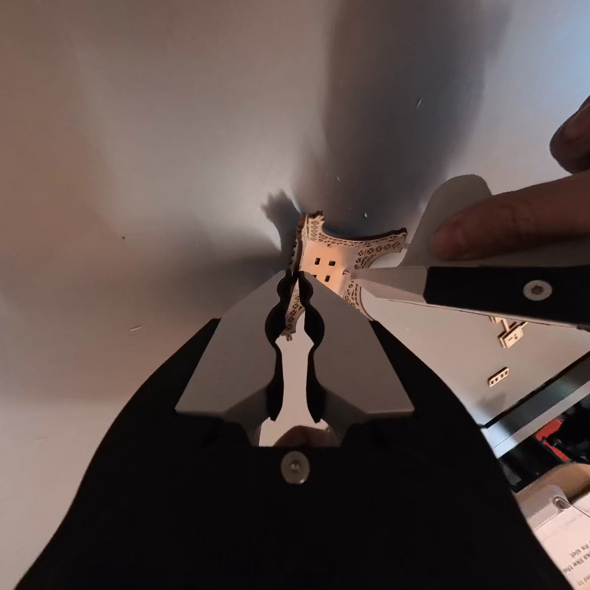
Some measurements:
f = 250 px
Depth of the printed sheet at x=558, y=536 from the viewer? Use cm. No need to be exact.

25 centimeters

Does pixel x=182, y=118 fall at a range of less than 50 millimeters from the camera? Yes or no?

no

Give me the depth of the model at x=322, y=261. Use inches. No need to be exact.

6 inches

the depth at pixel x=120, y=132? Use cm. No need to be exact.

10 centimeters

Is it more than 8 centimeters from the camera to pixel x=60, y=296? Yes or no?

yes

